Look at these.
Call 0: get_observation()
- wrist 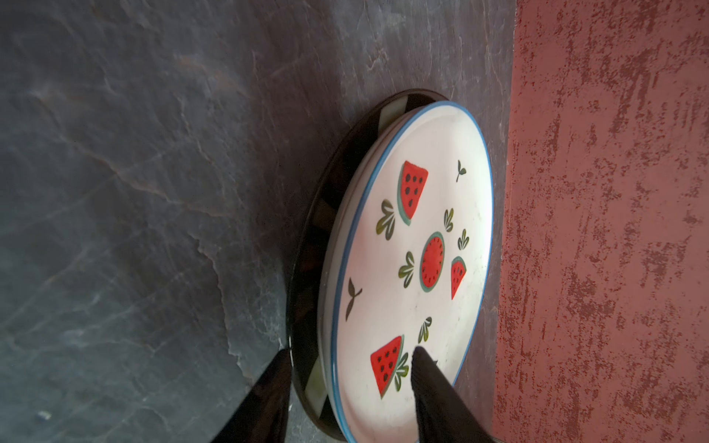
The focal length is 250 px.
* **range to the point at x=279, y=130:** 120 millimetres
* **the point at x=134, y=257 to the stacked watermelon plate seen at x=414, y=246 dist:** 138 millimetres
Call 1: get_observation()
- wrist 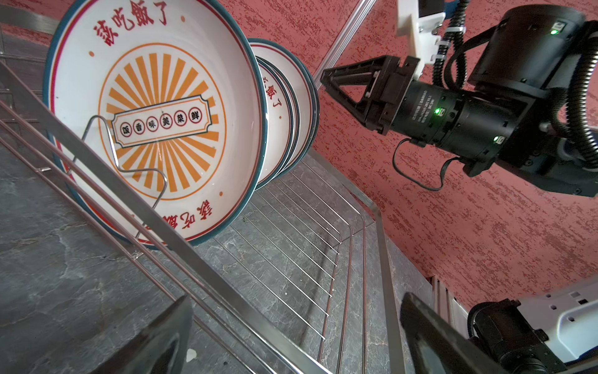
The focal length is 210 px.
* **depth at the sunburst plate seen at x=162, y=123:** 186 millimetres
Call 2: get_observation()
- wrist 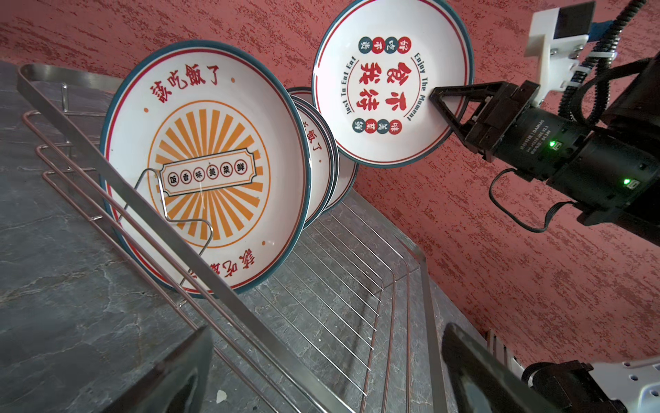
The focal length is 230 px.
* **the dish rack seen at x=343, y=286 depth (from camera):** 393 millimetres
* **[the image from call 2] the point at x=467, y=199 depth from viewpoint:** 670 millimetres
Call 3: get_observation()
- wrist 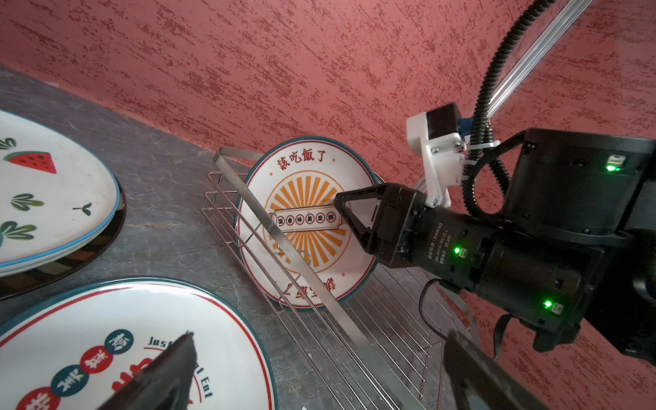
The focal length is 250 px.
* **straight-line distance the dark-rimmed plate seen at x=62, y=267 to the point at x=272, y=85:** 455 millimetres
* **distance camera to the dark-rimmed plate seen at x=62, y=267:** 193 millimetres
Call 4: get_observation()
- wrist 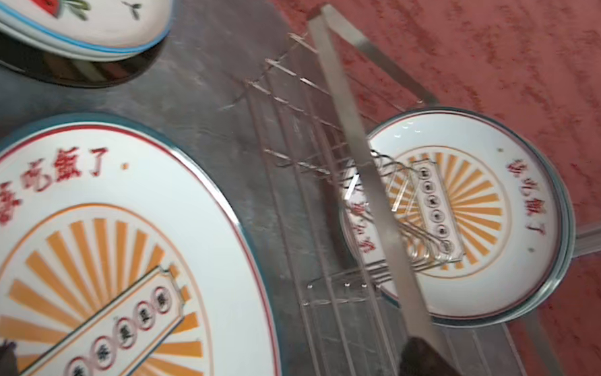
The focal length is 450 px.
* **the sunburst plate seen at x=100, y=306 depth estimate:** 202 millimetres
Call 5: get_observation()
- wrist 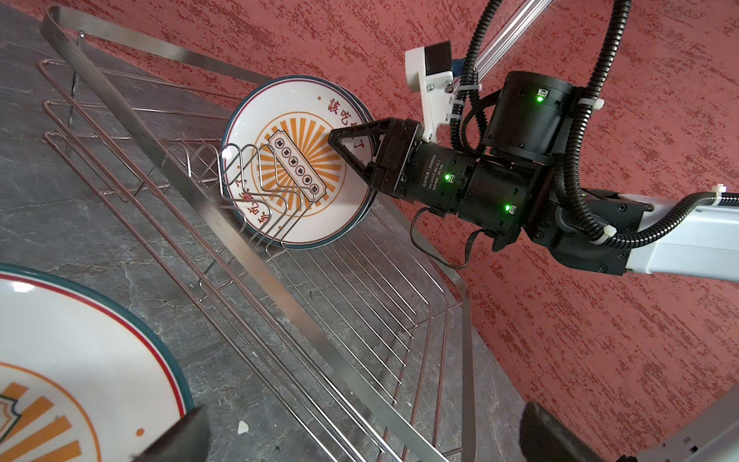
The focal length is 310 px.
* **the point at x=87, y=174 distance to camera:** 276 millimetres
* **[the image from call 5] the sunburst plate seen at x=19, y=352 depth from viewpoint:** 153 millimetres
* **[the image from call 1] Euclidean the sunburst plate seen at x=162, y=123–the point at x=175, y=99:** 23 millimetres
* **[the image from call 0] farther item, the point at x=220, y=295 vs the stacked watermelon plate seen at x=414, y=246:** the stacked watermelon plate seen at x=414, y=246
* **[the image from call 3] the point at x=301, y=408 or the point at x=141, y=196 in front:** the point at x=301, y=408
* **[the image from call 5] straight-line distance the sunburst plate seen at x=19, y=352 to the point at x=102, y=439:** 58 millimetres
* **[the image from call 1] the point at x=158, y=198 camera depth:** 189 millimetres
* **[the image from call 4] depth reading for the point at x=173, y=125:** 320 millimetres
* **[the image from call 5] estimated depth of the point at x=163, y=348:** 192 millimetres
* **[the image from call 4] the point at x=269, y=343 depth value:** 276 millimetres
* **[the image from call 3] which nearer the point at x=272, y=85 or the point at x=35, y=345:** the point at x=35, y=345
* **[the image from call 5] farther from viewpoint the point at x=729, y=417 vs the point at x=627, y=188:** the point at x=627, y=188
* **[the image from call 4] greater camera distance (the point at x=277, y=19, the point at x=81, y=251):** the point at x=277, y=19
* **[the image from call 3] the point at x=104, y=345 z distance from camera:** 184 millimetres
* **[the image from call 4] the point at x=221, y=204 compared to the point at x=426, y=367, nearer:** the point at x=426, y=367
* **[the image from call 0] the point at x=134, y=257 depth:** 89 millimetres
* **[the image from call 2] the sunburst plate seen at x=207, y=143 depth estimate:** 215 millimetres
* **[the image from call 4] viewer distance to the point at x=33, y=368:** 170 millimetres
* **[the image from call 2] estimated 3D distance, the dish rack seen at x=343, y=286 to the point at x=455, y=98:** 303 millimetres
